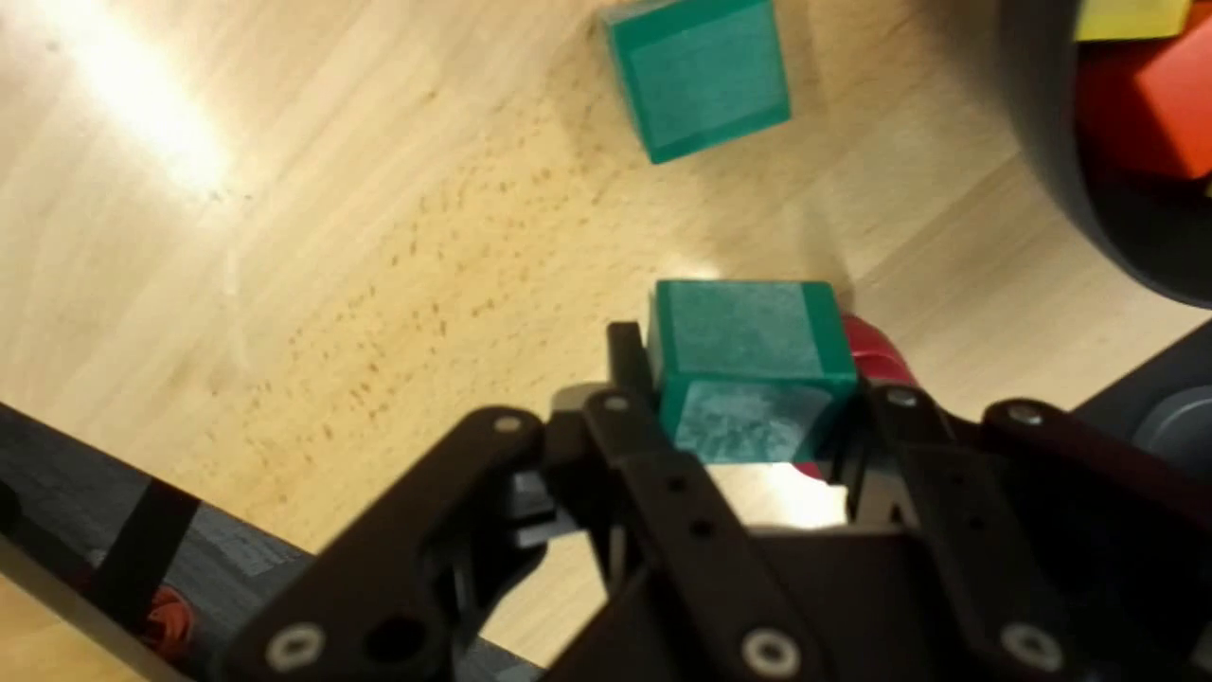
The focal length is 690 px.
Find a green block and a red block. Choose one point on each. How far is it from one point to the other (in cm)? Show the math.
Green block: pixel (755, 372), depth ~ 13.1 cm
Red block: pixel (1142, 79), depth ~ 17.5 cm
Gap across the image ~ 12.9 cm
Depth gap = 17.5 - 13.1 = 4.4 cm
Total distance = sqrt(gap across the image**2 + depth gap**2) = sqrt(12.9**2 + 4.4**2) = 13.6 cm
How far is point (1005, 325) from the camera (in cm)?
26.5
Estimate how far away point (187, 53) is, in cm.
18.4
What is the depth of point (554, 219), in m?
0.22
